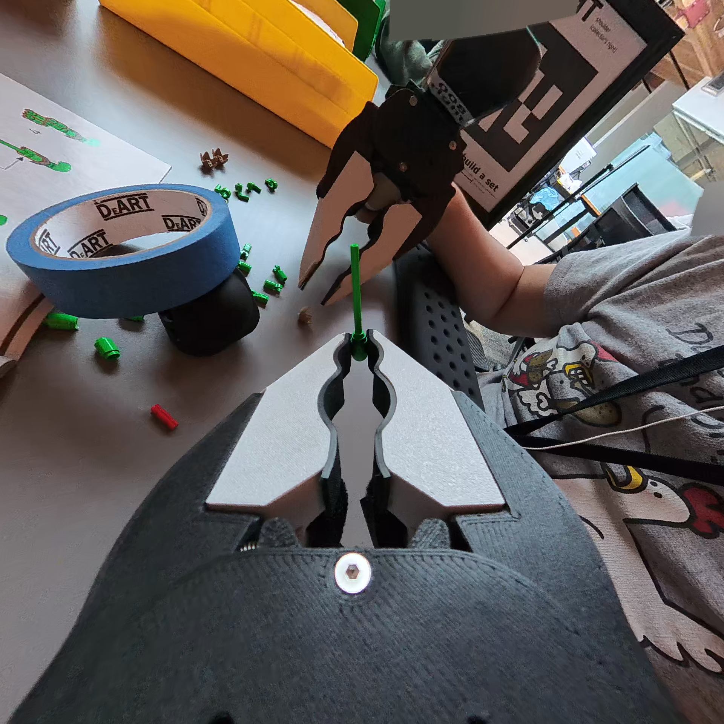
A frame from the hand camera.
The point at column 472, row 523 appears at a camera distance of 61 millimeters.
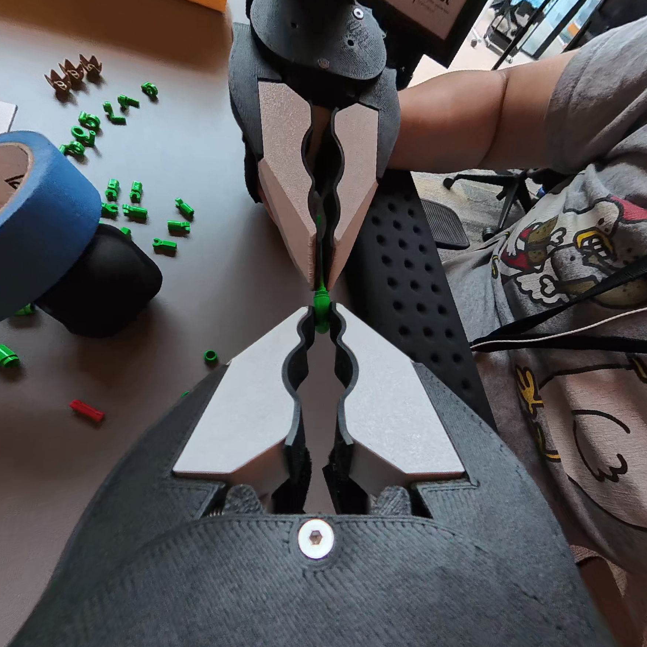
The point at column 228, row 10 appears at a camera distance of 356 millimeters.
